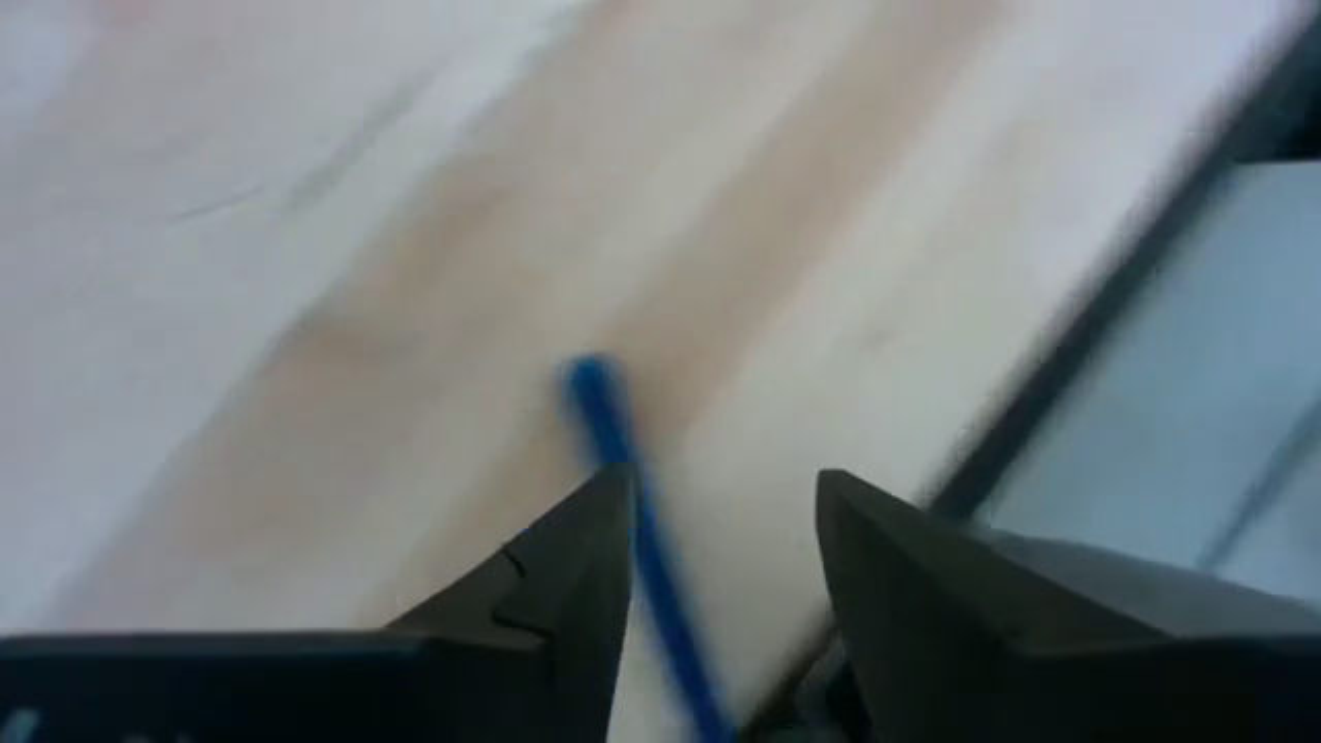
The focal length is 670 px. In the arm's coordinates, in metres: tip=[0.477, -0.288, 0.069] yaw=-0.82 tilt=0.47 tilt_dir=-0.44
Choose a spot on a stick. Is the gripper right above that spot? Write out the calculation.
Stick: at (605, 413)
Where the gripper would land: (639, 440)
Error right in the picture ≈ -0.009 m
Error up in the picture ≈ 0.008 m
Picture right, in the arm's axes = (cos(yaw), sin(yaw)) = (cos(-0.82), sin(-0.82)) = (0.682, -0.731)
Picture up, in the arm's axes = (-sin(yaw), cos(yaw)) = (0.731, 0.682)
Move = error right × picture right + error up × picture up = -0.009 × (0.682, -0.731) + 0.008 × (0.731, 0.682) = (0.000, 0.012) m
New position = tip + move = (0.477, -0.288) + (0.000, 0.012) = (0.477, -0.276) m
Distance to move = √(0.000² + 0.012²) = 0.012 m
Lined up (within 0.02 m)? 0.012 < 0.02, so yes
